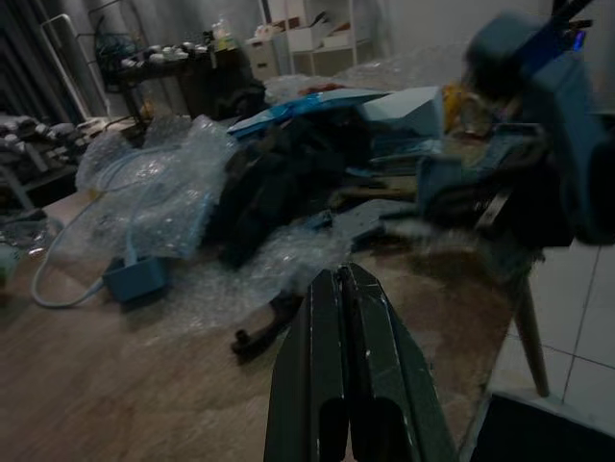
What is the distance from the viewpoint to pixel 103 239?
34.2 centimetres

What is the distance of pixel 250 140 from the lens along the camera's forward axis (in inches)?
15.94

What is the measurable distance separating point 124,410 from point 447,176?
0.257 metres

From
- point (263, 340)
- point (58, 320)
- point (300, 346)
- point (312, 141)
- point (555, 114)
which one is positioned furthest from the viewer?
point (312, 141)

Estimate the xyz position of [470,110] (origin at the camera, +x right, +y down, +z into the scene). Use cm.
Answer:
(20.2, -15.4, 49.6)

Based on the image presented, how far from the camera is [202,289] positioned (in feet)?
0.945

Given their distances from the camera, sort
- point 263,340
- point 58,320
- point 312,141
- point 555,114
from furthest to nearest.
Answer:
point 312,141, point 58,320, point 263,340, point 555,114

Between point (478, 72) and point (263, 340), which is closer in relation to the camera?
point (478, 72)

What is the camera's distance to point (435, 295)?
0.256 metres

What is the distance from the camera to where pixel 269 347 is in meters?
0.250

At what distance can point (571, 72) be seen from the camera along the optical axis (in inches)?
7.28

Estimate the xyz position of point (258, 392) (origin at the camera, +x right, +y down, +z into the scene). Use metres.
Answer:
(-0.030, 0.091, 0.222)

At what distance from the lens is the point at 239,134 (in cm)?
40.3

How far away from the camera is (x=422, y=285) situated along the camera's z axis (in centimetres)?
26.7

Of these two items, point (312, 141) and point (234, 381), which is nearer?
point (234, 381)

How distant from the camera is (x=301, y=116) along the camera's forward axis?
41.3cm

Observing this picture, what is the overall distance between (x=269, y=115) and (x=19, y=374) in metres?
0.306

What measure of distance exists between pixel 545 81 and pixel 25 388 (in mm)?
355

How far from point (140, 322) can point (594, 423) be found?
1035 mm

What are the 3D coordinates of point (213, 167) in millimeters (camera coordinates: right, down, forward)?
(-84, -55, 339)

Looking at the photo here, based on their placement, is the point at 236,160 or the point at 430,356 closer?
the point at 430,356

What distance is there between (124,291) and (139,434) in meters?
0.127

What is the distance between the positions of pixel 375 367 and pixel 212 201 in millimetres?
282
